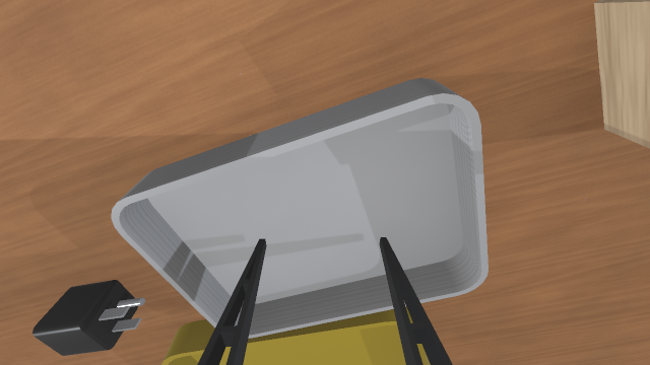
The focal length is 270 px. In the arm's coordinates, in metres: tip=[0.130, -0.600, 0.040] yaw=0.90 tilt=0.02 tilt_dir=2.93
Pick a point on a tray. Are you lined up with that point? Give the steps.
Tray: at (323, 210)
Going straight down, the gripper lands at: (323, 234)
Error right in the picture ≈ 0.000 m
Error up in the picture ≈ 0.018 m
Picture right, in the arm's axes = (cos(yaw), sin(yaw)) = (cos(0.90), sin(0.90)) = (0.622, 0.783)
Picture up, in the arm's axes = (-sin(yaw), cos(yaw)) = (-0.783, 0.622)
Move = error right × picture right + error up × picture up = 0.000 × (0.622, 0.783) + 0.018 × (-0.783, 0.622) = (-0.014, 0.011) m
Goal = tip + move = (0.130, -0.600) + (-0.014, 0.011) = (0.116, -0.589) m
Length of the move = √((-0.014)² + 0.011²) = 0.018 m
Lined up (within 0.02 m)? 0.018 < 0.02, so yes
